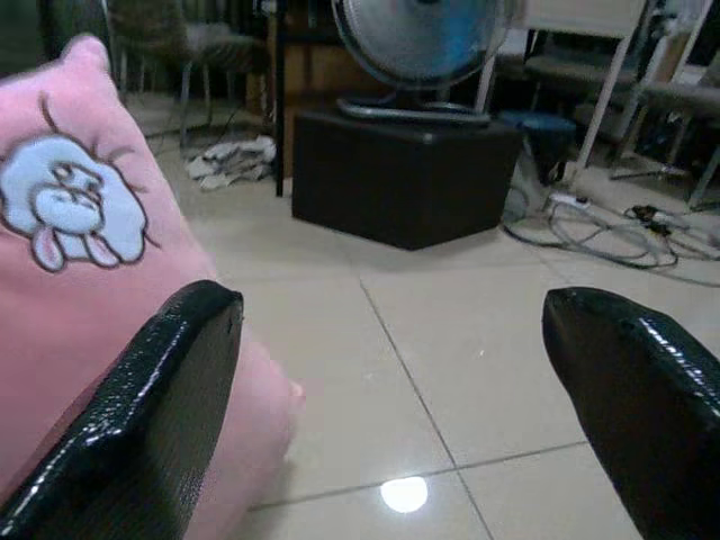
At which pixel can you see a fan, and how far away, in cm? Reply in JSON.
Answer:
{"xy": [422, 45], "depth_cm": 108.2}

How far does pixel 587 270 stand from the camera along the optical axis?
1.152m

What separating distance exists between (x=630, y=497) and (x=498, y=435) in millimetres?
679

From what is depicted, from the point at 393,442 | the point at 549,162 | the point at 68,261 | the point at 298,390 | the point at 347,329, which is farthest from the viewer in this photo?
the point at 549,162

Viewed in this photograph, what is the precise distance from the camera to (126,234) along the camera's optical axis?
28.1 cm

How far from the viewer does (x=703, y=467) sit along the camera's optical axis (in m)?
0.065

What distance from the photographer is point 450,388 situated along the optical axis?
778 millimetres

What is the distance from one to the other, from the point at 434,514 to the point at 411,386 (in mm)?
221

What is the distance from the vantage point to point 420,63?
3.588 feet

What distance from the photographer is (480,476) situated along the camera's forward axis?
0.641m

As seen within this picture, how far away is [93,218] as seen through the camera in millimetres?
269

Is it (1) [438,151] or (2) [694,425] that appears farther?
(1) [438,151]

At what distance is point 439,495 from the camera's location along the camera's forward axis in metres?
0.611

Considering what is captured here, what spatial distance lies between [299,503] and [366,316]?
0.402 meters

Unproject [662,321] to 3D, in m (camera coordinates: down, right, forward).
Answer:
(0.009, 0.050, 0.076)

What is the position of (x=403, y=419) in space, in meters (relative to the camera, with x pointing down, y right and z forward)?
(0.236, 0.068, 0.713)

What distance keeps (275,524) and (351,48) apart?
994 mm

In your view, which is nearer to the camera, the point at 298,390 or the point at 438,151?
the point at 298,390
